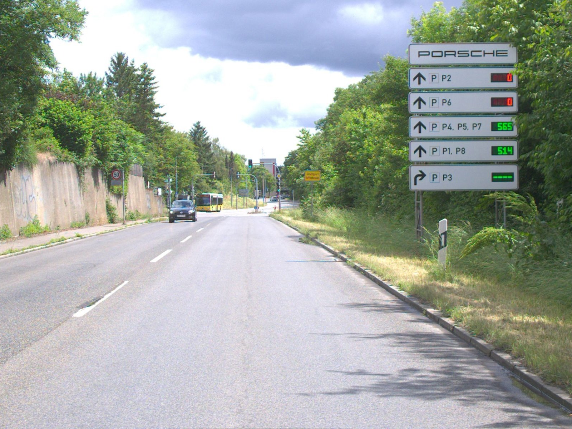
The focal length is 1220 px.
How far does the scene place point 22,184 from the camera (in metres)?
45.3

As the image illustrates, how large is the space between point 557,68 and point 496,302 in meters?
9.94

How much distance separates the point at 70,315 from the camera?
15.3 m

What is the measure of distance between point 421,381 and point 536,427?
2071 millimetres

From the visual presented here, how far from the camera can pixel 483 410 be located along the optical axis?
346 inches

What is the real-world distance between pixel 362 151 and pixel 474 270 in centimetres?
4612

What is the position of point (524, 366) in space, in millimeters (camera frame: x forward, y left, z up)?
(10609, -2056, -1298)

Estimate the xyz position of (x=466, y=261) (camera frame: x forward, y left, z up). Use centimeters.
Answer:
(2350, -344, -90)

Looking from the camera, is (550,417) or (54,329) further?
(54,329)

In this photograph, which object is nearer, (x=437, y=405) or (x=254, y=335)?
(x=437, y=405)

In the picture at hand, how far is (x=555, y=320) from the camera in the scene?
13697 mm

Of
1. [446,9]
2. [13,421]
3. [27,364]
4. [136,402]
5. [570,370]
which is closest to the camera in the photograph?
[13,421]

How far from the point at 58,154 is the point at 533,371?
4603cm

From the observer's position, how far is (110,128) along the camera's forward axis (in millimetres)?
69516

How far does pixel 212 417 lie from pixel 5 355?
3.77m

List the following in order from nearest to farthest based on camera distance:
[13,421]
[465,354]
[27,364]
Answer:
[13,421] → [27,364] → [465,354]

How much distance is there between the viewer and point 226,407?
877 cm

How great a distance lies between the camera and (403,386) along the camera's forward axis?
32.1 feet

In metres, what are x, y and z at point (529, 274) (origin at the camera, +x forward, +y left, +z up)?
(20.48, -4.05, -0.99)

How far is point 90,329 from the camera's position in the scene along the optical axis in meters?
13.8

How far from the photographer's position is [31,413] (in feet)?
28.0

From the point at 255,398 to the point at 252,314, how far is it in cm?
646

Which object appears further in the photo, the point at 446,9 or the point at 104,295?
the point at 446,9
